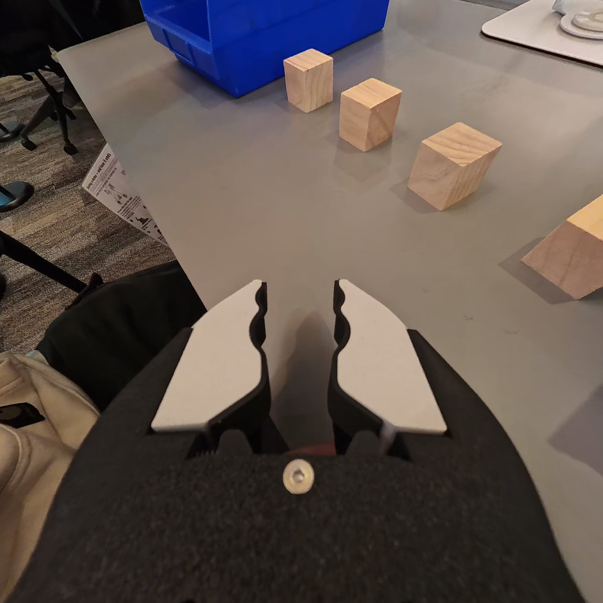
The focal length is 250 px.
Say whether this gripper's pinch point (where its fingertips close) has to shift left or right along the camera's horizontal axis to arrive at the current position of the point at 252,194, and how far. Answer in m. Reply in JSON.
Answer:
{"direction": "left", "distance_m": 0.045}

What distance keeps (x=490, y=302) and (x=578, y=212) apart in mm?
65

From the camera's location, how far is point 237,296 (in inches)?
4.37

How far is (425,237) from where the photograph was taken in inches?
7.61

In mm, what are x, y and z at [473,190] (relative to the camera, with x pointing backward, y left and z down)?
(-206, -141, -90)

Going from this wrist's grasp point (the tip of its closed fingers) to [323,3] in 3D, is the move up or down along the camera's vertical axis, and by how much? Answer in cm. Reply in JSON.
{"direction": "up", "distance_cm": 34.8}

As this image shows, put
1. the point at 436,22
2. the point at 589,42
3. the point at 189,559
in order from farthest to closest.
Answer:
the point at 436,22 → the point at 589,42 → the point at 189,559

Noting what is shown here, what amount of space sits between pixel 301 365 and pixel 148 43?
0.63 meters

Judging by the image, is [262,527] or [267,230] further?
[267,230]

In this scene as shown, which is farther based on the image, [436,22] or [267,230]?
[436,22]

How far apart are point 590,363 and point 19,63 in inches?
100.25

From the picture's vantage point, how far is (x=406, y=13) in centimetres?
40.2

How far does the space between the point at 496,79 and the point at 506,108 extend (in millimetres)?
60

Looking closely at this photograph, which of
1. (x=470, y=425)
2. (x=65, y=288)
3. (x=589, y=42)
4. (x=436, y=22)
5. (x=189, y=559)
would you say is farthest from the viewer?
(x=65, y=288)

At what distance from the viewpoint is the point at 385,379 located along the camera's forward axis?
74 millimetres

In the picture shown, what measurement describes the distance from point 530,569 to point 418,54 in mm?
486

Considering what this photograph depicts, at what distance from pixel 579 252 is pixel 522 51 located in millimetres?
346

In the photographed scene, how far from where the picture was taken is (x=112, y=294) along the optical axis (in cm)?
37.7

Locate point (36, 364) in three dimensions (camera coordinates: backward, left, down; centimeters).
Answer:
(-30.8, 32.3, 7.7)

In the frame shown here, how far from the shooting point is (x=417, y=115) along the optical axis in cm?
27.0

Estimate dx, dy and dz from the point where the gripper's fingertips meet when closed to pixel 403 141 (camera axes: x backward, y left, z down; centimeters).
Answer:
(-10.8, -10.2, -15.0)

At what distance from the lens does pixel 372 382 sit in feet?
0.24

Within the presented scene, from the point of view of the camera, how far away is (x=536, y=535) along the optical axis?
4.5 centimetres

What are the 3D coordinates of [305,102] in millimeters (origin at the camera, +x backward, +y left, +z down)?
(-283, -5, -222)

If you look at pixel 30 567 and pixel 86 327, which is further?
pixel 86 327

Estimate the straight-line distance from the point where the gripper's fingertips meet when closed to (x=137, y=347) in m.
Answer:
0.30

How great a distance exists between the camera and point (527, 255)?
0.561ft
